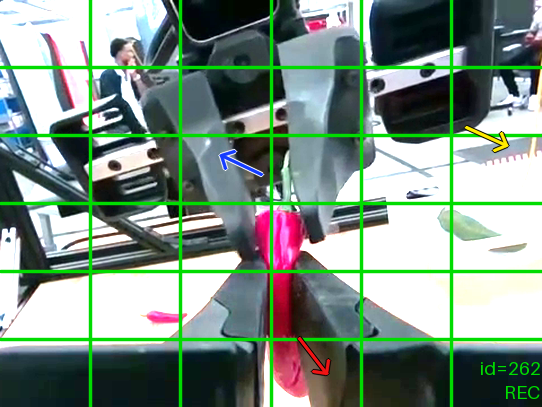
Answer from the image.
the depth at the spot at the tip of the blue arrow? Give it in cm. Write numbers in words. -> Twelve centimetres.
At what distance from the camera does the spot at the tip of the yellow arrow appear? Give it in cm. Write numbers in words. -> Three hundred sixty-nine centimetres.
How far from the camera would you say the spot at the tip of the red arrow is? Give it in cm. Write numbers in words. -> Eight centimetres.
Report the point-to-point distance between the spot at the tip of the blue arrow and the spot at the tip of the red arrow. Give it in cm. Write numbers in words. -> Seven centimetres.
